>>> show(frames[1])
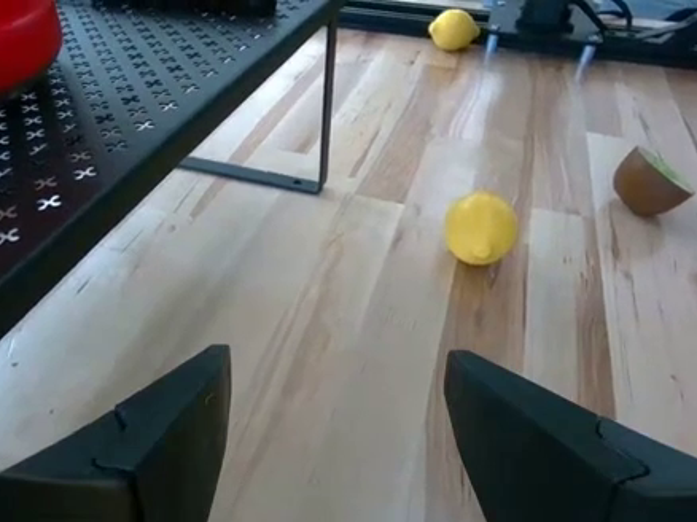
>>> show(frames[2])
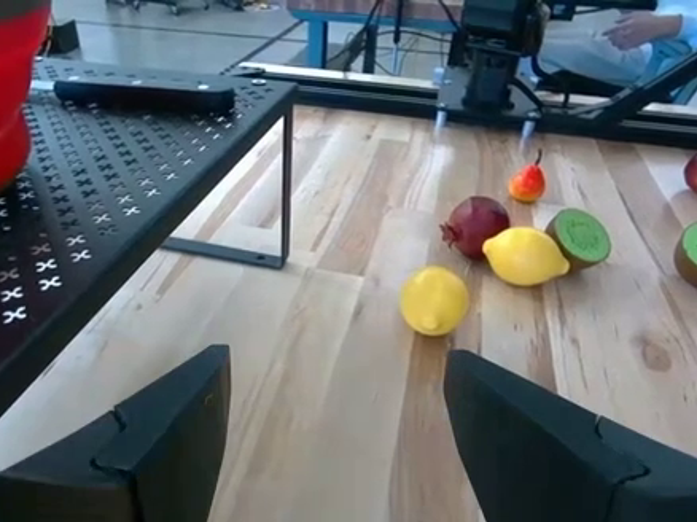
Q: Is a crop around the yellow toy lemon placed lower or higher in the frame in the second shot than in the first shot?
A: Lower.
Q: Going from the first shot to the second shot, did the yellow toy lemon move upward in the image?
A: No.
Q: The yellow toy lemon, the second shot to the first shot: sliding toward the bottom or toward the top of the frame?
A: Toward the top.
